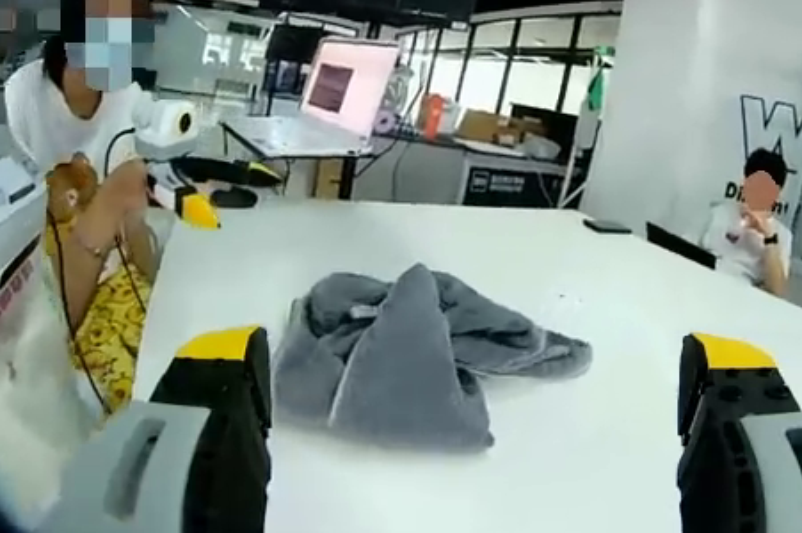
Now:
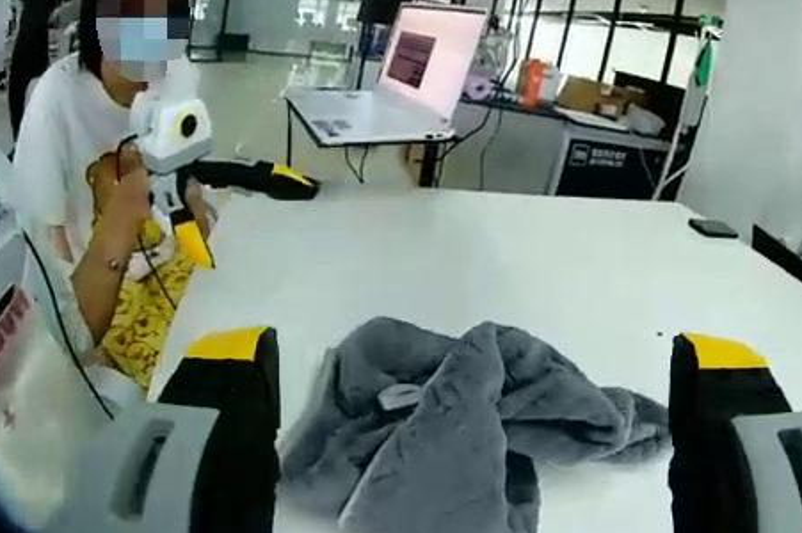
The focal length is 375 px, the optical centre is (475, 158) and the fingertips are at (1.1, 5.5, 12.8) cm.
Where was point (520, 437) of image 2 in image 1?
[458, 345]
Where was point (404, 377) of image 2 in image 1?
[363, 302]
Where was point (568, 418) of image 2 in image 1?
[493, 328]
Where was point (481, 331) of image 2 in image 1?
[416, 270]
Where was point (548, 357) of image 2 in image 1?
[468, 290]
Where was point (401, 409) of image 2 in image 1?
[365, 318]
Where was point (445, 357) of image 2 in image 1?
[391, 288]
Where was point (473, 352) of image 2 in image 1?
[413, 282]
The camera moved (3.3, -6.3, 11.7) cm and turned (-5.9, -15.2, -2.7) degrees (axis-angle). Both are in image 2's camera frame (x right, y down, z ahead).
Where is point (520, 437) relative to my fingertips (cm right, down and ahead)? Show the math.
Same point in image 1: (458, 345)
Lens distortion: too large to triangulate
Estimated depth ≈ 22.6 cm
Right of the camera ≈ 3.4 cm
Down from the camera ≈ 21.3 cm
From the fingertips = (right, down, depth) − fingertips = (3.4, 21.3, 22.6) − (1.1, 5.5, 12.8) = (2.3, 15.8, 9.8) cm
Between the fingers? no
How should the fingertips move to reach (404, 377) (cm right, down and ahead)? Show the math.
Same point in image 1: (363, 302)
Lens distortion: too large to triangulate
Estimated depth ≈ 24.2 cm
Right of the camera ≈ -5.3 cm
Down from the camera ≈ 16.4 cm
From the fingertips = (right, down, depth) − fingertips = (-5.3, 16.4, 24.2) − (1.1, 5.5, 12.8) = (-6.4, 10.9, 11.4) cm
Between the fingers? no
